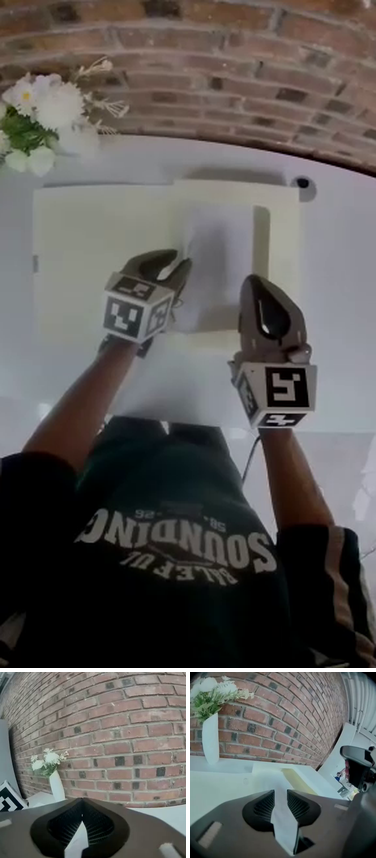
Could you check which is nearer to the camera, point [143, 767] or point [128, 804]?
point [143, 767]
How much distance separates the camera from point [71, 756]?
roughly 42 centimetres
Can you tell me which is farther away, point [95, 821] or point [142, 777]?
point [142, 777]
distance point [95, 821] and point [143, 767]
roughly 33 centimetres
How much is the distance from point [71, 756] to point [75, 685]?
roughly 40 centimetres
